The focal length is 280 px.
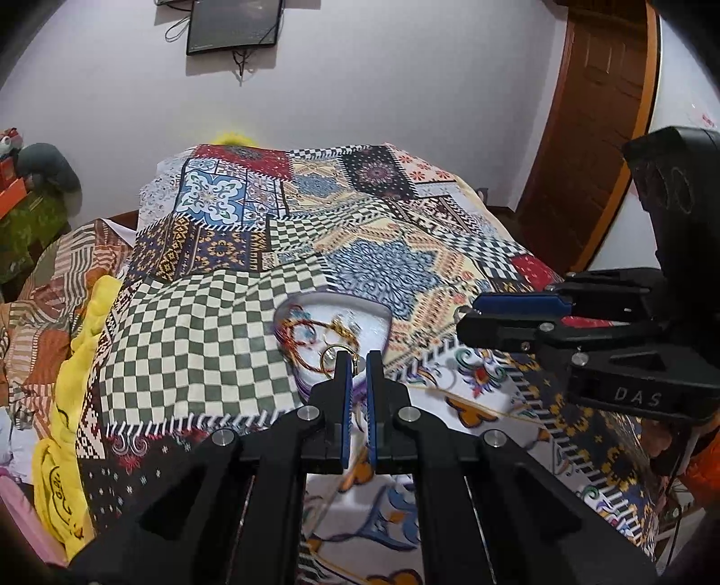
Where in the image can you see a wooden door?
[590,134]

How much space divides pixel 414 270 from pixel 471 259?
0.243 feet

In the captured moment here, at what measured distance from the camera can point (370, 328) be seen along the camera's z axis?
0.763 feet

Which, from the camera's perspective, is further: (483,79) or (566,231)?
(566,231)

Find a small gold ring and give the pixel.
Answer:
(331, 353)

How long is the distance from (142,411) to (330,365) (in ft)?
0.58

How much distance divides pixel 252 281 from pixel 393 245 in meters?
0.18

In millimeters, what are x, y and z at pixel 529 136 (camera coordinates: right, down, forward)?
(1294, -1178, 1597)

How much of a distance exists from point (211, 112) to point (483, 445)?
140.9 cm

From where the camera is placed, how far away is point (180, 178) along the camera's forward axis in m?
0.40

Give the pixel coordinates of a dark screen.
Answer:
(234, 22)

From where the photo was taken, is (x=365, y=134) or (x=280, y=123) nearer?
(x=280, y=123)

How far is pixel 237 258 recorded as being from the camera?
0.34 metres

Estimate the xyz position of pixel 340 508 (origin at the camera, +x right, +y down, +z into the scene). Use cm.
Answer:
(-1.3, 14.1, 13.8)

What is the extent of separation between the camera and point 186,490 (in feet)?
0.15

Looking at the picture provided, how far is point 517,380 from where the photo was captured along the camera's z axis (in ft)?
0.63

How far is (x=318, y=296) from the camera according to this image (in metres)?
0.25

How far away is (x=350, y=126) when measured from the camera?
4.062 ft

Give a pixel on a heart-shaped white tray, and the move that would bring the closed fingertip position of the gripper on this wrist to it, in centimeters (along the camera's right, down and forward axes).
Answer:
(375, 326), offset (1.3, -0.4, 10.4)

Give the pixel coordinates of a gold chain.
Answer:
[339, 328]

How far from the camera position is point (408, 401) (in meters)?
0.09

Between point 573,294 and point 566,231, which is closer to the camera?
point 573,294
